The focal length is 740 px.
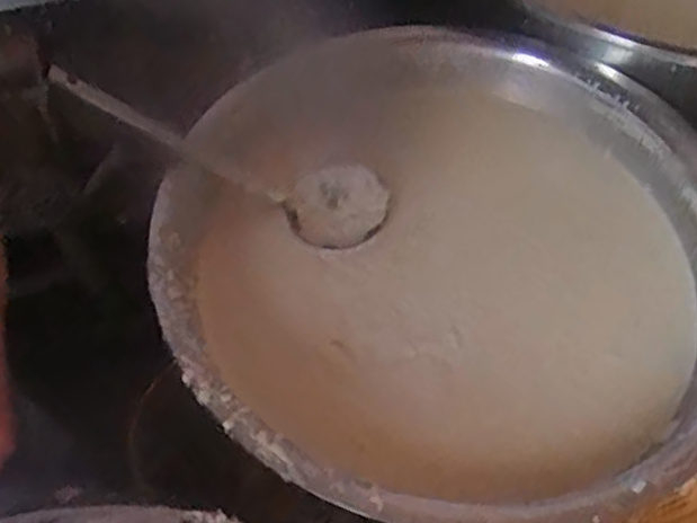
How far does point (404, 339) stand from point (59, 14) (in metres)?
0.839

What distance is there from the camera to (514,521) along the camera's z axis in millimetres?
530

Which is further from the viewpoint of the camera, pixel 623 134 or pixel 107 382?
pixel 107 382

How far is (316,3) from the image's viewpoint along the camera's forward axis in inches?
45.85

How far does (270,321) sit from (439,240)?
205 millimetres

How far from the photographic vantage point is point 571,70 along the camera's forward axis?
82.4 centimetres

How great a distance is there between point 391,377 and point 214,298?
18.0 cm

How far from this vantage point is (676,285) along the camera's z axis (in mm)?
729

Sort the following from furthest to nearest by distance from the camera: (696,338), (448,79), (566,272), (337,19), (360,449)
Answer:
(337,19) > (448,79) > (566,272) > (696,338) > (360,449)

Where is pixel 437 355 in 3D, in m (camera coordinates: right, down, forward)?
(0.082, 0.087, 0.684)

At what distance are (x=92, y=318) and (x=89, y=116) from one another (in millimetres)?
348

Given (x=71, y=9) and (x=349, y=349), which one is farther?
(x=71, y=9)

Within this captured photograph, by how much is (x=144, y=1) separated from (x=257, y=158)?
59.3 cm

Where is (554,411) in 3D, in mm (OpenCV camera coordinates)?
(185, 135, 663)

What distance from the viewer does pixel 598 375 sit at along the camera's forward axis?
0.684 m

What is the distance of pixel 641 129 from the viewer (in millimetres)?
784

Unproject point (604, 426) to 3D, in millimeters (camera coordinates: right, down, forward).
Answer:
(225, 145, 649)

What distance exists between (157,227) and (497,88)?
43.4cm

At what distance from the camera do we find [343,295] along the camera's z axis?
0.719 meters

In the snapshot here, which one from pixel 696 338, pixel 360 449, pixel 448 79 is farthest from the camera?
pixel 448 79

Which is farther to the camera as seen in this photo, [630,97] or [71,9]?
[71,9]

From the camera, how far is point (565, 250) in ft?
2.602

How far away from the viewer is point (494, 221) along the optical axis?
2.676 feet
